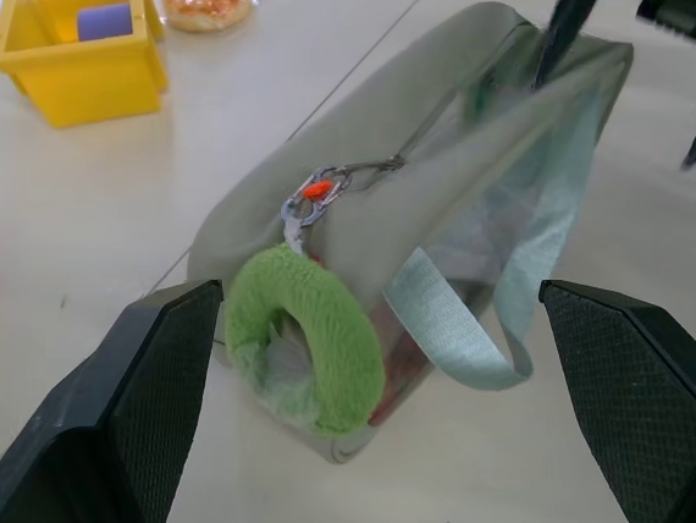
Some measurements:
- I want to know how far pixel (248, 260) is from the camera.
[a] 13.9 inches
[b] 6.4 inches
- [b]
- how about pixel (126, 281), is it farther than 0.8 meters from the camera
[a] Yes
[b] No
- [b]
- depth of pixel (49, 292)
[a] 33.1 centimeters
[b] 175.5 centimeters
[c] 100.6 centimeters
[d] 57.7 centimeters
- [a]
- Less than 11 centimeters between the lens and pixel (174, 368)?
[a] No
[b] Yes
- [b]
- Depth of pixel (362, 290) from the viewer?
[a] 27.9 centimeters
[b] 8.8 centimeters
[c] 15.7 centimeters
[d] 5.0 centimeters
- [c]
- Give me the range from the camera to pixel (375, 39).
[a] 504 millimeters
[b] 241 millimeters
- [a]
